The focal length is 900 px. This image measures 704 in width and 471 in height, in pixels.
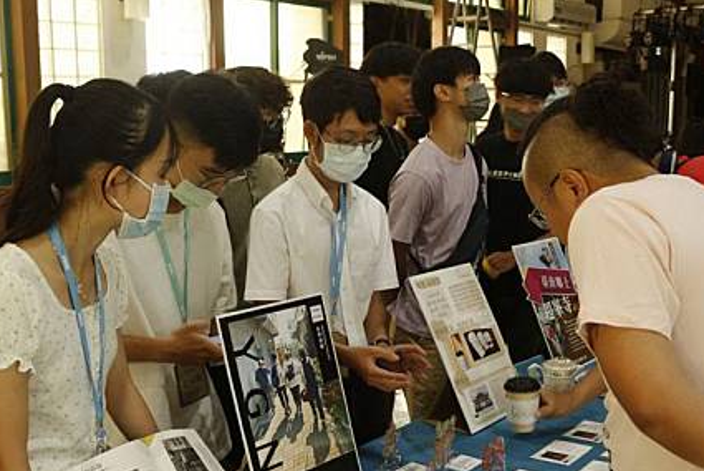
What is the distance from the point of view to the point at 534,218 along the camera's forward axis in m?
2.99

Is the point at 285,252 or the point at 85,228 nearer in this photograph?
the point at 85,228

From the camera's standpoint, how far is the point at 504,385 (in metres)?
2.12

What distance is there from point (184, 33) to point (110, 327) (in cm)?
532

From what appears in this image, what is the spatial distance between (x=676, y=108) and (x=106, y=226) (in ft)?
38.4

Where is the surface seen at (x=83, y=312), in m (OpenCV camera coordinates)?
(-0.42, 0.12, 1.39)

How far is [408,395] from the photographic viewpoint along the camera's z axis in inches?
100

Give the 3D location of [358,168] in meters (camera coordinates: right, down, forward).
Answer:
(0.02, -0.16, 2.14)

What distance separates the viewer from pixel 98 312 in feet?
4.67

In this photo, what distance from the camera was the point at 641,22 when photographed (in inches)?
439

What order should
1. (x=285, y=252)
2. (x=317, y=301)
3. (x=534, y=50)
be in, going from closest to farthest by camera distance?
(x=317, y=301)
(x=285, y=252)
(x=534, y=50)

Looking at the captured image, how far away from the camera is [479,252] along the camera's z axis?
9.53ft

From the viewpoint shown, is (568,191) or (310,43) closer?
(568,191)

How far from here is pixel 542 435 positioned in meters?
2.07

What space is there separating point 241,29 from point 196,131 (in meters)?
5.26

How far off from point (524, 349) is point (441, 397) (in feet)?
2.63

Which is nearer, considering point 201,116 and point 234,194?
point 201,116

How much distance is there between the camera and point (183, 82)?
1.86 meters

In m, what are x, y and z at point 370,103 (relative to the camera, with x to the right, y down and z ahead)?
(0.04, -0.32, 2.17)

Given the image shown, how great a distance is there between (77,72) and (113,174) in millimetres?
4820

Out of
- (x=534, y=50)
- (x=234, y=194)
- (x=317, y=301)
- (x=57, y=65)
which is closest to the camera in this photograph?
(x=317, y=301)

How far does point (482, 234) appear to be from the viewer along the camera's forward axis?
2906mm

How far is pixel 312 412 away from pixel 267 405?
0.12 meters
